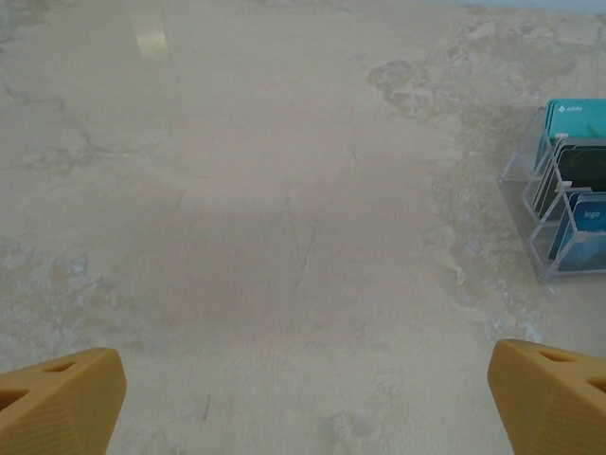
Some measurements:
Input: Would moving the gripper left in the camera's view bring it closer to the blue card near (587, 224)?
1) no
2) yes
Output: 1
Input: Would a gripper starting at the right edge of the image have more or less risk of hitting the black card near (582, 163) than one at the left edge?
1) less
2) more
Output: 2
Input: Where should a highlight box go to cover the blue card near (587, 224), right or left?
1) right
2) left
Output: 1
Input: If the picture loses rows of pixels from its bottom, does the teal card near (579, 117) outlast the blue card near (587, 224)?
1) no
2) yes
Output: 2
